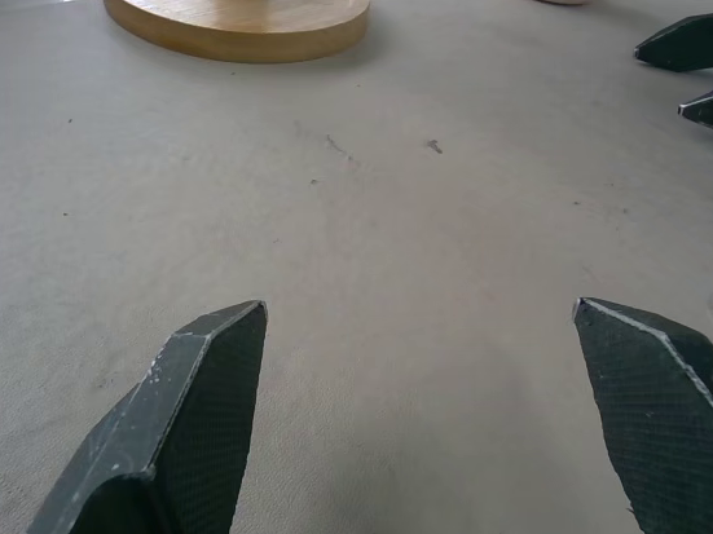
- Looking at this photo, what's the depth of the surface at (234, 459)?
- 8 cm
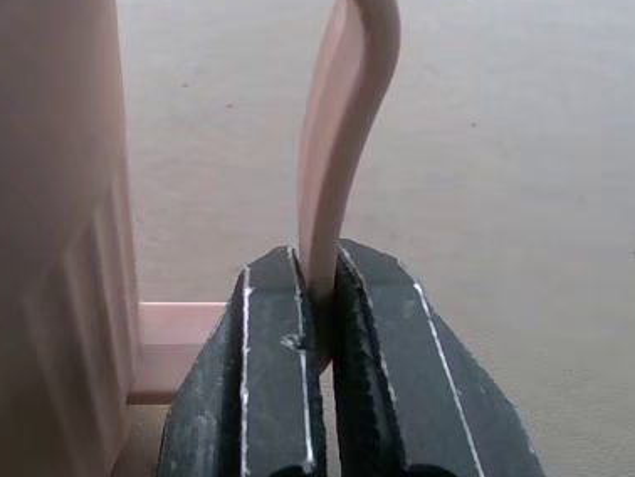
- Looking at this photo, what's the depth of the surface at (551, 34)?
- 23 cm
